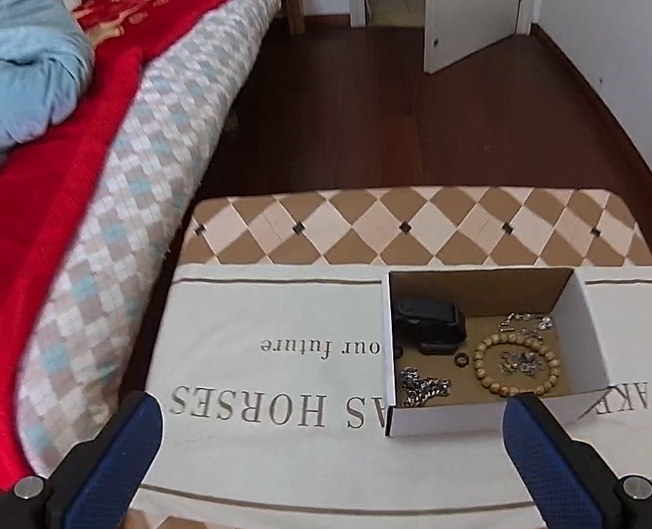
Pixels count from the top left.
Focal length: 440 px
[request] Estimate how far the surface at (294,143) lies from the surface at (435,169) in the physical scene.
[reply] 0.45 meters
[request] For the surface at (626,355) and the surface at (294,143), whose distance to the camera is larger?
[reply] The surface at (294,143)
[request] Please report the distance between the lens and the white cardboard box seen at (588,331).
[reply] 0.32 meters
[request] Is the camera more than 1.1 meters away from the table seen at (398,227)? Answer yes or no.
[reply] No
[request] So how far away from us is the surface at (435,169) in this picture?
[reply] 1.24 meters
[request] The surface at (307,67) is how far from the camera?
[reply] 1.72 meters
